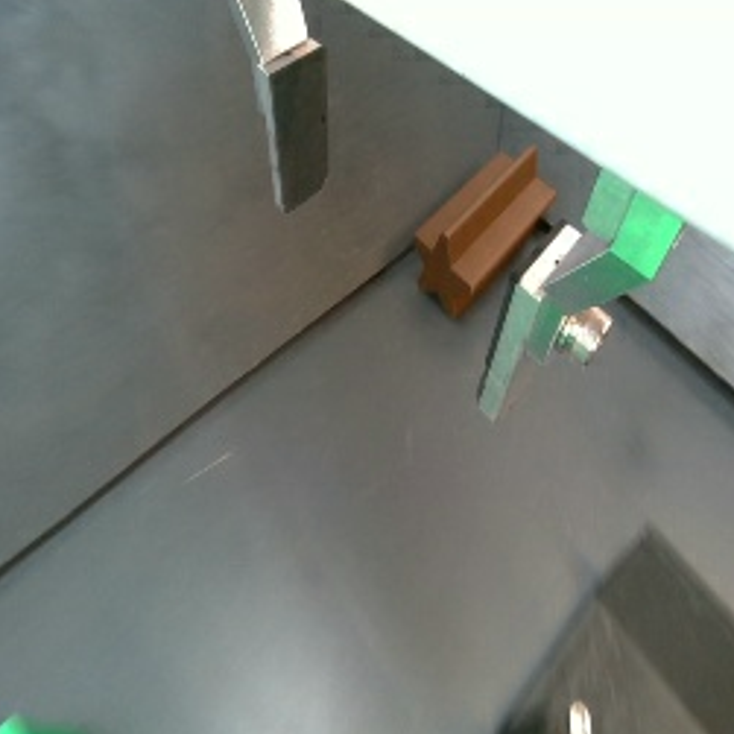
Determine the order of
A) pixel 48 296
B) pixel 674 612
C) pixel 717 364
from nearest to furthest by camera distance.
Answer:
pixel 674 612 < pixel 48 296 < pixel 717 364

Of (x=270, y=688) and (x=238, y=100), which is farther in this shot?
(x=238, y=100)

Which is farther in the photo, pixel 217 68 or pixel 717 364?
pixel 717 364

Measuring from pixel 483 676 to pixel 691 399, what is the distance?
7.76 inches

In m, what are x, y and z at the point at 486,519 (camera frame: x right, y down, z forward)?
(0.069, 0.066, 0.266)

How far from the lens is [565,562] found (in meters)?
0.256

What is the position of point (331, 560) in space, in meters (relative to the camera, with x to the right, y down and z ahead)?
(-0.020, 0.081, 0.256)

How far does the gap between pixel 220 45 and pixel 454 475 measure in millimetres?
239

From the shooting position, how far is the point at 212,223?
279 mm

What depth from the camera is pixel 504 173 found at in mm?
321

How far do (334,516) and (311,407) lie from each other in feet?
0.187

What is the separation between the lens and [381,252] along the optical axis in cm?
33.6

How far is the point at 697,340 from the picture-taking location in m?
0.301

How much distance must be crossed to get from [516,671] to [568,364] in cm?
15.5

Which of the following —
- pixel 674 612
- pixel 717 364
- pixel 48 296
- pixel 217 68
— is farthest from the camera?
pixel 717 364

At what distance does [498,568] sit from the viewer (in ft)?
0.833

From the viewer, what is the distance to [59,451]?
0.832 feet

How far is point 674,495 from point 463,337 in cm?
14.5

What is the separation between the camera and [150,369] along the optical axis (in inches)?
10.69

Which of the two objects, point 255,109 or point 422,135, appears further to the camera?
point 422,135

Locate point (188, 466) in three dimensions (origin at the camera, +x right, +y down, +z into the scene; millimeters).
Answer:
(-110, 46, 279)

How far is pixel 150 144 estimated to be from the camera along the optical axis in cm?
26.0

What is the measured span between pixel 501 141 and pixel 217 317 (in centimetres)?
25.2
